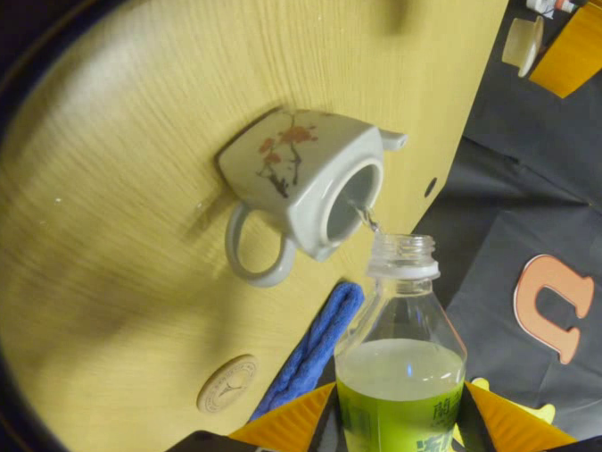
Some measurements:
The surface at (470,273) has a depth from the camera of 0.646 m.
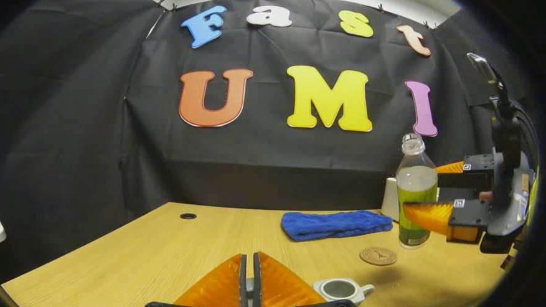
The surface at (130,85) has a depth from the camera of 0.691 m.
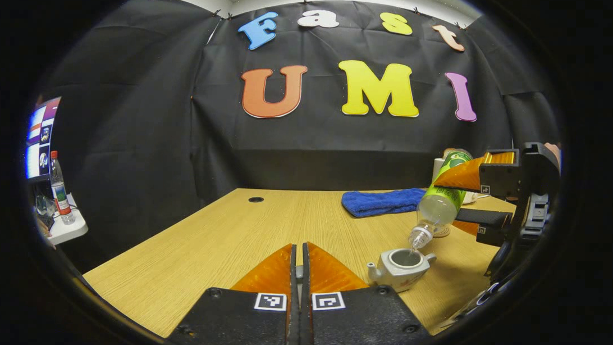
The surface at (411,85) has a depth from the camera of 0.600 m.
